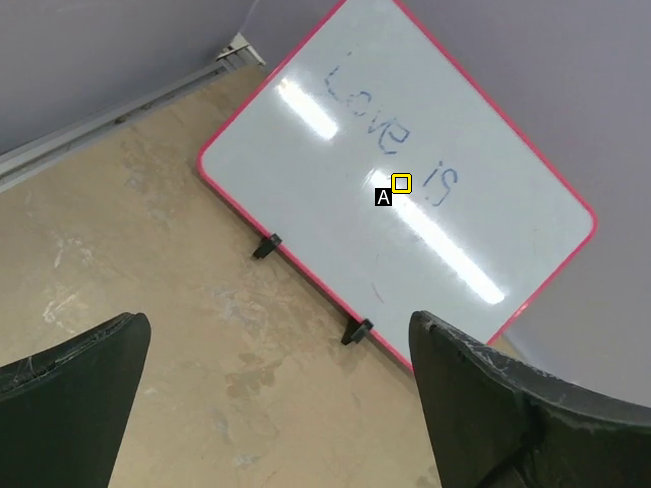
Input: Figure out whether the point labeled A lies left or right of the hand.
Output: Right, I think.
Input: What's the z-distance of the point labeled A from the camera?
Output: 0.510 metres, roughly.
